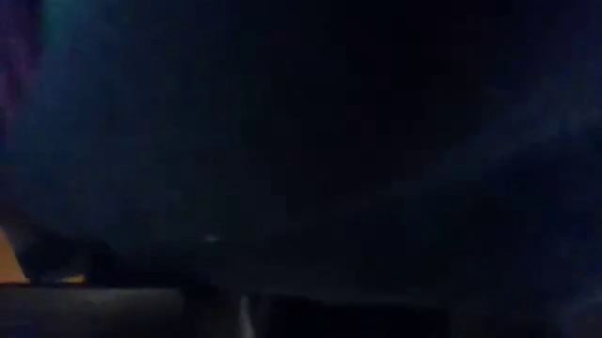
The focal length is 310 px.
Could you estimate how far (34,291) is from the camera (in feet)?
0.116

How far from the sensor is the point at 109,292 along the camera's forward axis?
0.035 metres
